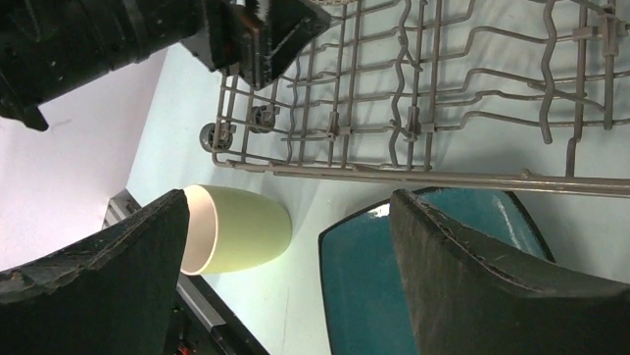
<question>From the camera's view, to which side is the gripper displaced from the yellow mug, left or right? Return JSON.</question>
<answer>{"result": "right"}</answer>
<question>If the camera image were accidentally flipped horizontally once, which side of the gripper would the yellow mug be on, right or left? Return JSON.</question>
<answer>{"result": "right"}</answer>
